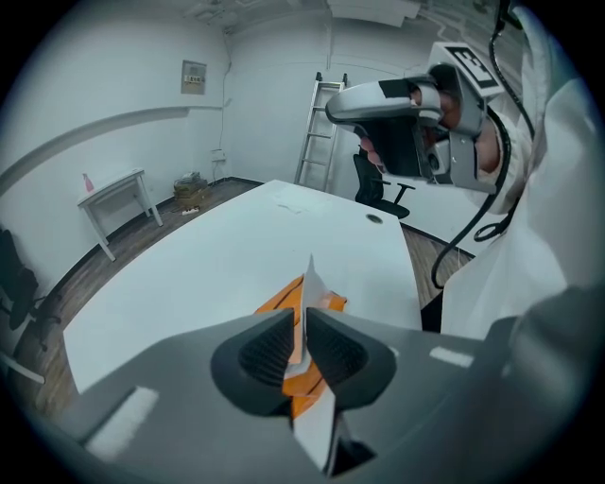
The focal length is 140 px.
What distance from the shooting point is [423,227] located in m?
1.754

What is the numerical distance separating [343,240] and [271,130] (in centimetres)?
217.2

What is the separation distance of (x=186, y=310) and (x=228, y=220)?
0.764 ft

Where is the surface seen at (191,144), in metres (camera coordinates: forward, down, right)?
(1.537, -1.438, -1.578)

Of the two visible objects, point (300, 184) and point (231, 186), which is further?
point (231, 186)

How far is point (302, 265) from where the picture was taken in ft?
0.856

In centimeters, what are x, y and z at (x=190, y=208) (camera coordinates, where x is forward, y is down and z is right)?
(155.0, -43.3, -140.1)

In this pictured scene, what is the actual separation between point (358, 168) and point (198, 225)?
1.589 m

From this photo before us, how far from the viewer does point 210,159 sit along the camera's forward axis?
6.360 feet

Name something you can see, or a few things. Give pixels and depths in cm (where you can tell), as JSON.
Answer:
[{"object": "orange tissue box", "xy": [276, 301]}, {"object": "worktop", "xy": [236, 250], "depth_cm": 26.9}]

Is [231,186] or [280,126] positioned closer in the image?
[280,126]

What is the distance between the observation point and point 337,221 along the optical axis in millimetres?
391

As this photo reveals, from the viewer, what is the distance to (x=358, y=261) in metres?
0.283

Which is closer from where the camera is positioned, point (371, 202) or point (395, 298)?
point (395, 298)

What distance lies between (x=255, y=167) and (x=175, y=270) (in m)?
2.375

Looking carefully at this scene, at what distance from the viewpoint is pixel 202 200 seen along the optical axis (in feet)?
5.820

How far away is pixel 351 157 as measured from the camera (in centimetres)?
162.4

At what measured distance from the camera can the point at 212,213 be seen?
0.357 m
